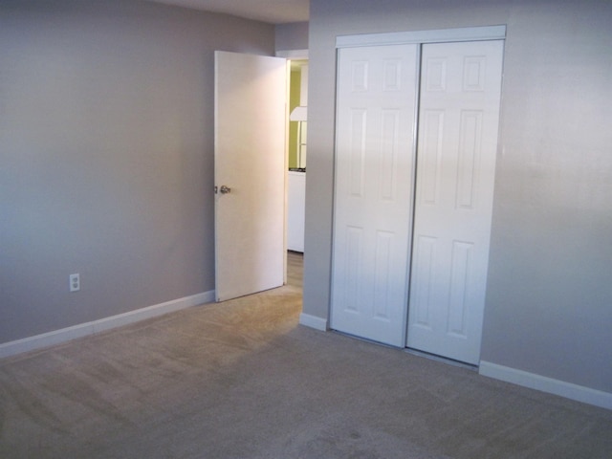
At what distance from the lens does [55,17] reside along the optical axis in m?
3.61

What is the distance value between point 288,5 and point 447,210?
190 centimetres

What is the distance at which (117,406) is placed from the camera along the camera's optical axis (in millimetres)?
3018

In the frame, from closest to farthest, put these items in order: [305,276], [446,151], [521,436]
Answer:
[521,436] → [446,151] → [305,276]

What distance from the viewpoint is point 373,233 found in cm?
392

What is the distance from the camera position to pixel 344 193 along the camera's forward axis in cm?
402

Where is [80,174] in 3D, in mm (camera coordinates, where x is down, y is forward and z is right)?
(-361, 3836, -1480)

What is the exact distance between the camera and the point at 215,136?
4.55 meters

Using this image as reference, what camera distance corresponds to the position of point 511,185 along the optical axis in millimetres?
3297

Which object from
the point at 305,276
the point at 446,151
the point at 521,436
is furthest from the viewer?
the point at 305,276

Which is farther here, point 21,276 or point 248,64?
point 248,64

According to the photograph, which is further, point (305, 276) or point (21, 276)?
point (305, 276)

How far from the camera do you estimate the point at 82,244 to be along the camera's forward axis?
3912 millimetres

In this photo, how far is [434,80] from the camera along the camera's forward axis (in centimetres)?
355

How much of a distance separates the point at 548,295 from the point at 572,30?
1415mm

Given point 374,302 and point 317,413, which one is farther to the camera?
point 374,302

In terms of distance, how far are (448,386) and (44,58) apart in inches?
123

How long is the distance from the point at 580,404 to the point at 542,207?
3.56 feet

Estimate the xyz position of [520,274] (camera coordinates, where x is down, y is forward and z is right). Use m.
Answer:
(0.26, 3.32, 1.22)

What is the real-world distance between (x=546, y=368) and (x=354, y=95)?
2.06 metres

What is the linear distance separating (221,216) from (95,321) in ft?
4.12

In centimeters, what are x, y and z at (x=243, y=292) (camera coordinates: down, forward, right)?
(53, 495, -53)

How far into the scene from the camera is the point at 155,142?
169 inches
